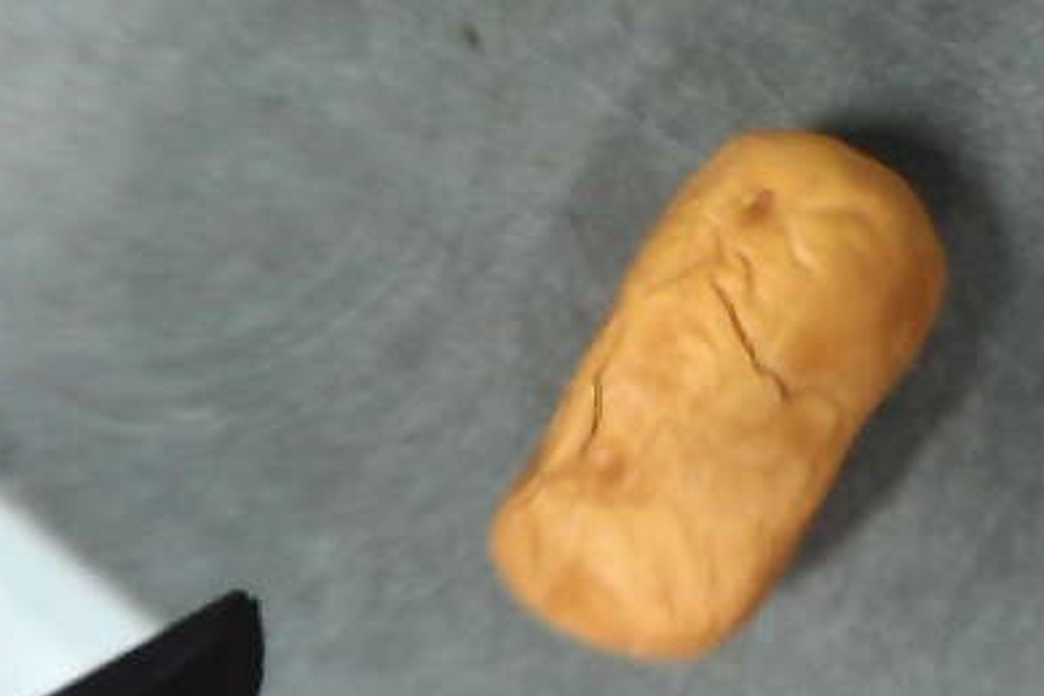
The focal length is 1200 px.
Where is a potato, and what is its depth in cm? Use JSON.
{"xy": [783, 290], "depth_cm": 18.1}
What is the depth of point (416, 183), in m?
0.247
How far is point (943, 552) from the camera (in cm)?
21.9
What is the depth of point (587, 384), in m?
0.188
